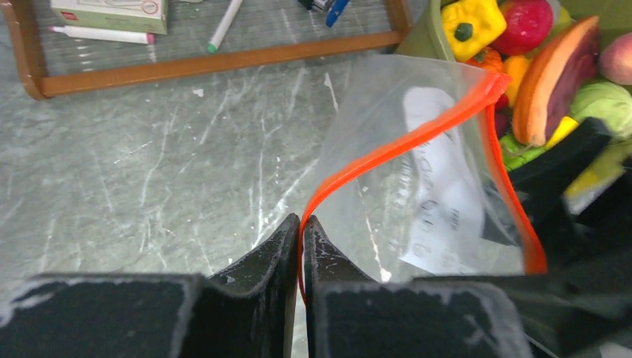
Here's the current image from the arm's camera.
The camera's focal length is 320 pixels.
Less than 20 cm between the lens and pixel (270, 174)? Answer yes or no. No
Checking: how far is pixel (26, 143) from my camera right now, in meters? Approx. 0.370 m
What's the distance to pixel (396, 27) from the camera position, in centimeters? Approx. 48.8 cm
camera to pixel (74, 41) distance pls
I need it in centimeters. Approx. 38.6 cm
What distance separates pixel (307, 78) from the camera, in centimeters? Approx. 45.7 cm
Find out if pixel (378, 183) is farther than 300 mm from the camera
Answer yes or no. Yes
